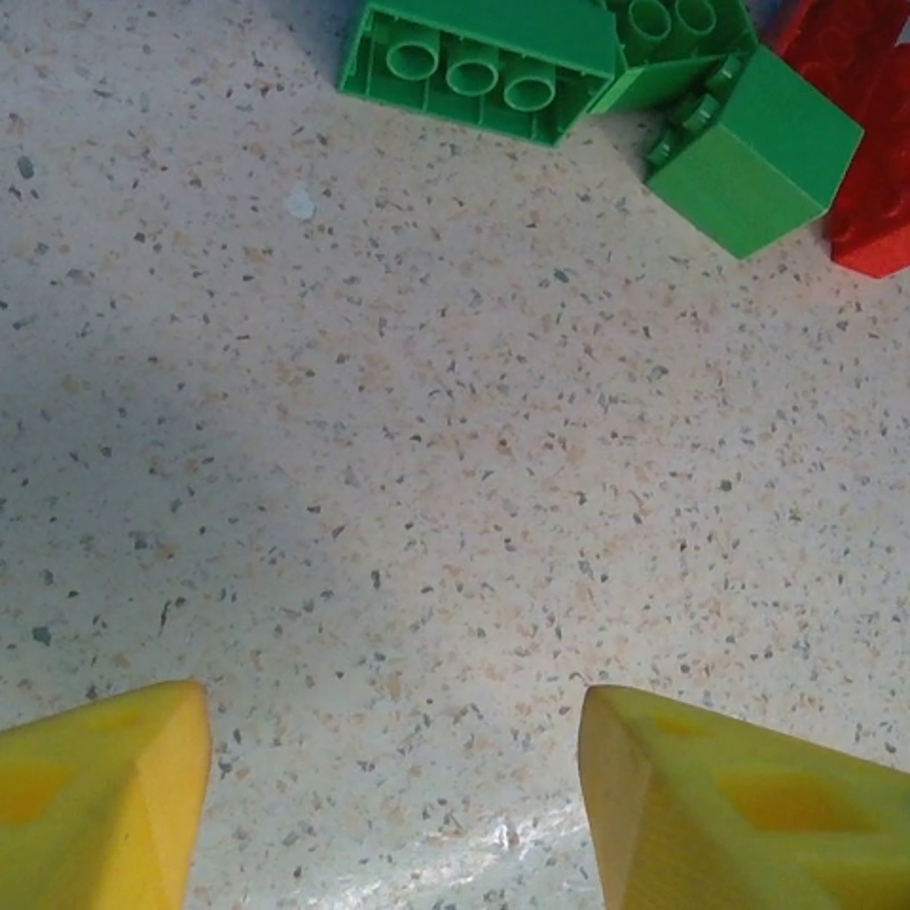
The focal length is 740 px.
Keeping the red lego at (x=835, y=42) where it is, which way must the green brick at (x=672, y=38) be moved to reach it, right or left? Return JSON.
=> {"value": "right"}
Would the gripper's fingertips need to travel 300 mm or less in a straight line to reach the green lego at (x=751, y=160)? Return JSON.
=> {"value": true}
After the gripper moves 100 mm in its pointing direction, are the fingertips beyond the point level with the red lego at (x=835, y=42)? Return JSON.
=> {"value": false}
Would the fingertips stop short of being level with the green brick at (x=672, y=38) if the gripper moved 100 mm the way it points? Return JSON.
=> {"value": true}
